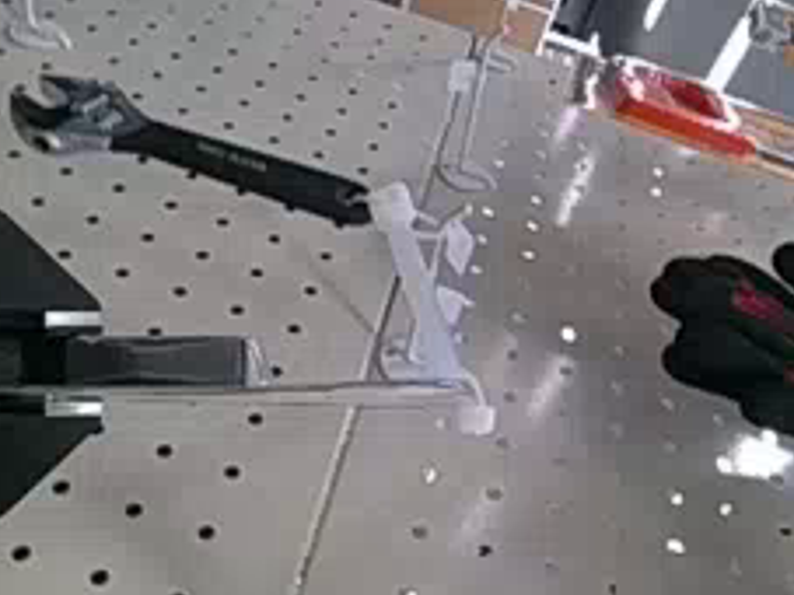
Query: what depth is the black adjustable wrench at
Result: The depth is 29.0 centimetres.
